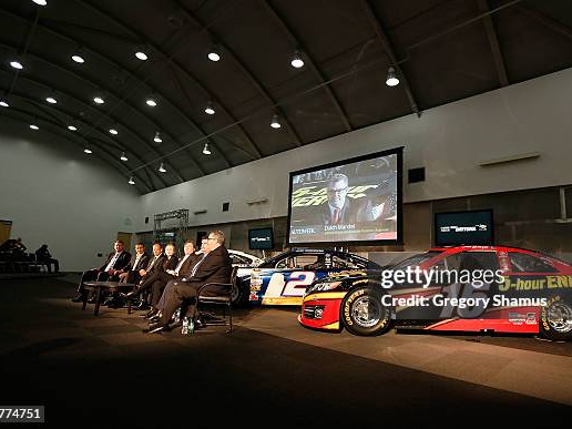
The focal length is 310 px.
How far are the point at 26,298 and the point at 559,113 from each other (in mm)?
11282

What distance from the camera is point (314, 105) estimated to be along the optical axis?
9.47 m

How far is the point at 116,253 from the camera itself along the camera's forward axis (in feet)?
23.0

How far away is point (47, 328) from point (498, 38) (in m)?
9.18

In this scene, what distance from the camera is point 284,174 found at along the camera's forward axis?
11093 millimetres

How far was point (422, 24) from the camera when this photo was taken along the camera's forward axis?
648 centimetres

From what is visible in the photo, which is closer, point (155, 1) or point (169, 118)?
point (155, 1)

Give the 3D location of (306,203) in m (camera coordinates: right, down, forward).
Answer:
(0.63, -0.33, 9.00)

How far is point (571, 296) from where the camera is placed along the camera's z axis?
3.61 meters

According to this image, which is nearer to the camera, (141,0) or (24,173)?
(141,0)

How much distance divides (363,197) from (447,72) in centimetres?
358

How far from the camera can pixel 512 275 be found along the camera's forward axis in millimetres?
3715

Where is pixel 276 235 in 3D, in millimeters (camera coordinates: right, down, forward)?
(-304, 761, 11105)

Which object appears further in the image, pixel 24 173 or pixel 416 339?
pixel 24 173

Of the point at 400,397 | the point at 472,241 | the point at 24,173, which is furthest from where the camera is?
the point at 24,173

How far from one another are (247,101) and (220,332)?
27.0 feet

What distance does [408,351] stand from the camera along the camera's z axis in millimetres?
3187

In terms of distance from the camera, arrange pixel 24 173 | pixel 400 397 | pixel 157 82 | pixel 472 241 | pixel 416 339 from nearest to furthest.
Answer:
1. pixel 400 397
2. pixel 416 339
3. pixel 472 241
4. pixel 157 82
5. pixel 24 173

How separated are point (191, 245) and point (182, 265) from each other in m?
0.40

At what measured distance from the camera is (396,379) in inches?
92.8

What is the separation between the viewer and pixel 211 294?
13.0 ft

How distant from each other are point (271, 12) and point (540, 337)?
8208mm

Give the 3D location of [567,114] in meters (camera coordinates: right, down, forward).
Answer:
(5.62, -1.99, 5.72)
